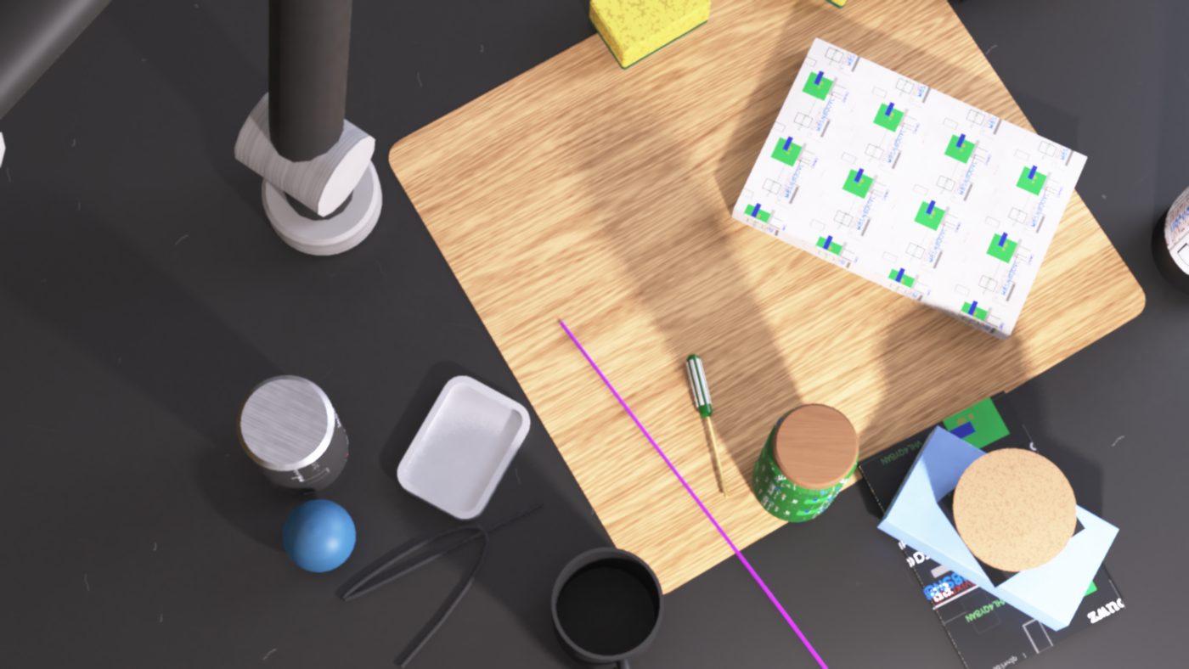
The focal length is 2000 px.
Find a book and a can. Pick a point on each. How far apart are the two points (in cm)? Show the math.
Book: at (910, 188), depth ~ 165.7 cm
Can: at (292, 434), depth ~ 150.9 cm
Gap in the image plane ~ 52.7 cm
Depth gap = 165.7 - 150.9 = 14.8 cm
Distance = sqrt(gap in the image plane**2 + depth gap**2) = sqrt(52.7**2 + 14.8**2) = 54.7 cm
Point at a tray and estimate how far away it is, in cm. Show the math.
Location: (464, 448)
Edge pixels: (431, 504), (495, 391)
Apparent size = sqrt((495 - 431)**2 + (504 - 391)**2) = 130 px
True size ~ 10.5 cm
Distance from the camera = focal length * true size / apparent size = 2000 * 10.5 / 130 = 161.5 cm
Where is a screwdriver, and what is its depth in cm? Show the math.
Location: (704, 407)
Edge pixels: (691, 354), (726, 498)
Apparent size = sqrt((726 - 691)**2 + (498 - 354)**2) = 148 px
True size ~ 12.0 cm
Distance from the camera = focal length * true size / apparent size = 2000 * 12.0 / 148 = 162.2 cm
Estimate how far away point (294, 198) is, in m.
1.585
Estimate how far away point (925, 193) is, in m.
1.656
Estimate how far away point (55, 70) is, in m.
1.697
